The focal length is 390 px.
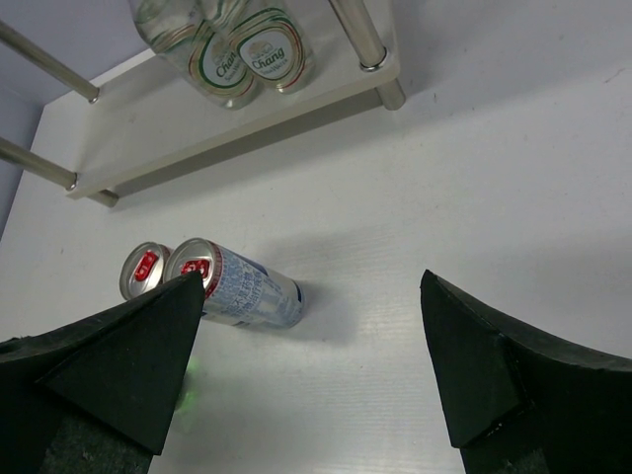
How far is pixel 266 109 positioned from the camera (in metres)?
0.412

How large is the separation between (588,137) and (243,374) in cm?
38.1

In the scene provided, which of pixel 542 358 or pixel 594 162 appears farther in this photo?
pixel 594 162

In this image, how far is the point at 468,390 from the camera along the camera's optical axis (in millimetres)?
97

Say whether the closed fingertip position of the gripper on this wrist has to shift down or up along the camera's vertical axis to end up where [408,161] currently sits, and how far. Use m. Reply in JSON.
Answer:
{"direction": "up", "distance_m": 0.092}

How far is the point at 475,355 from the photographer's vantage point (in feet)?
0.303

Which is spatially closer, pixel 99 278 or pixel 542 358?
pixel 542 358

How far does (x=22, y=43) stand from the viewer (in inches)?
20.51

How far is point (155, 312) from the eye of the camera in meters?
0.108

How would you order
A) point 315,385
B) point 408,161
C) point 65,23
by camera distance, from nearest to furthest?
point 315,385 → point 408,161 → point 65,23

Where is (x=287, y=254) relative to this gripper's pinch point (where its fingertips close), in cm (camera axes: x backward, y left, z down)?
(-26.8, 3.3, 0.2)

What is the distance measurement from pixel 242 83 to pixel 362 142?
14.1 cm

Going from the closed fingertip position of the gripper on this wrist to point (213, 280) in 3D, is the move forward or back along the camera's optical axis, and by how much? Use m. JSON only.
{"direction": "forward", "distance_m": 0.127}

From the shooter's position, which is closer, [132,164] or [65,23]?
[132,164]

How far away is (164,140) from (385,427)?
1.333 feet

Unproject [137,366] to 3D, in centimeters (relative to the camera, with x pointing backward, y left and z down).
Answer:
(-9.9, 4.8, 3.4)

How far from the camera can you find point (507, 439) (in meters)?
0.077

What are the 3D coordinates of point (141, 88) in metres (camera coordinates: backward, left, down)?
(-0.551, 0.262, -0.210)

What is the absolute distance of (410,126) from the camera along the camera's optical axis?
0.399 metres

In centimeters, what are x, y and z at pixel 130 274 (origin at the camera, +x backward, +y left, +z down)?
(-31.9, 16.0, 3.2)

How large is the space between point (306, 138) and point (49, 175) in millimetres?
360

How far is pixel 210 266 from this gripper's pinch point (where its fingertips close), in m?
0.153

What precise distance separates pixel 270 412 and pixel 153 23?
37.1cm

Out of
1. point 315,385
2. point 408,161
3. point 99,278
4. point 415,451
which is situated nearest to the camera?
point 415,451

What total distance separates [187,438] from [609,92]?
0.510 meters

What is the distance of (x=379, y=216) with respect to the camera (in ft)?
1.251

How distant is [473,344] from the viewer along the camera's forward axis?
0.307 ft
